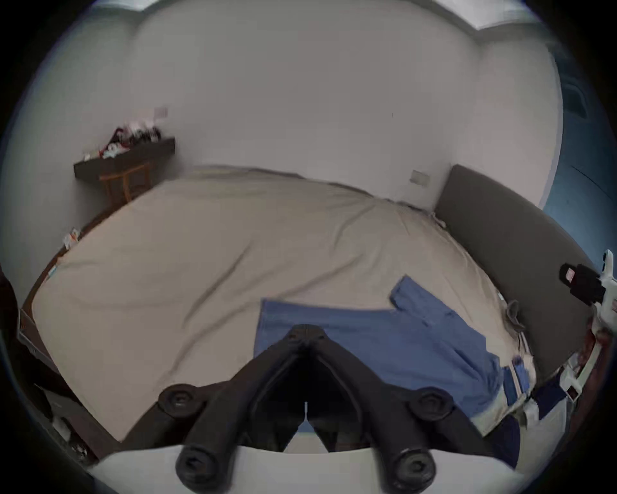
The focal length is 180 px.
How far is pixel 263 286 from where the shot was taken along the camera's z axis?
404 millimetres

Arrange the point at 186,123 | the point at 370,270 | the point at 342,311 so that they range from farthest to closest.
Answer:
1. the point at 186,123
2. the point at 370,270
3. the point at 342,311

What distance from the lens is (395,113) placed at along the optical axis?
94.2cm

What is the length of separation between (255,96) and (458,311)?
1590mm

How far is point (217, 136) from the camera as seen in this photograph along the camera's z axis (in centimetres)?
109.0

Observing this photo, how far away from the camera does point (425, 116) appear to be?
0.913 meters

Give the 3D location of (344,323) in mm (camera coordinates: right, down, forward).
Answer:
(78, 163, 371)

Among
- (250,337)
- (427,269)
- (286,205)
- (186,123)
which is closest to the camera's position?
(250,337)

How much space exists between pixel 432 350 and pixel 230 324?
0.466 metres

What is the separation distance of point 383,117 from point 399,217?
707mm

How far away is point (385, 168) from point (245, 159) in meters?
1.041

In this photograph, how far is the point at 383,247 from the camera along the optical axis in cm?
67.2

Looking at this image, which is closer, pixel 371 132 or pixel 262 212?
pixel 262 212

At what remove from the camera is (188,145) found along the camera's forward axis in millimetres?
1112

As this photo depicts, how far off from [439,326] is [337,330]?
1.054ft

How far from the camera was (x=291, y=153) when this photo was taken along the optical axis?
1.177 m

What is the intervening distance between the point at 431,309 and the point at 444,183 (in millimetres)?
1296

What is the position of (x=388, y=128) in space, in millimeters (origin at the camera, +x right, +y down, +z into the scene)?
(557, -830, 1018)

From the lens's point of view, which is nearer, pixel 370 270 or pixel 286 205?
pixel 370 270

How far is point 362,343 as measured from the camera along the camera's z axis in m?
0.335

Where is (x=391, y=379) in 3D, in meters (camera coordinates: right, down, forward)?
(0.162, 0.259, 0.275)

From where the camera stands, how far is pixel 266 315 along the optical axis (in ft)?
1.132

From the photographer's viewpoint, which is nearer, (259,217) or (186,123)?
(259,217)
